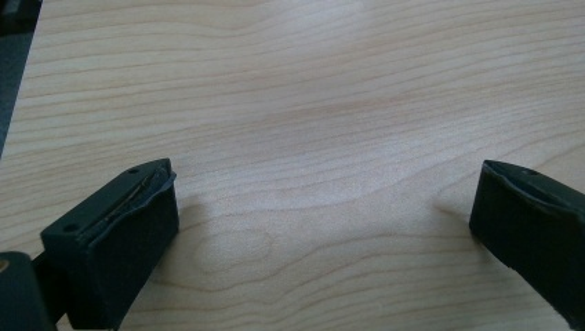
Q: which is nearer, the spot at pixel [293, 254] or the spot at pixel [46, 156]
A: the spot at pixel [293, 254]
Q: Find the distance between the spot at pixel [545, 80] and the camera. Roughly is fine.
A: 15 cm
Q: Determine the distance from the spot at pixel [385, 39] to the spot at pixel [378, 82]. Roughly is fine.
A: 3 cm
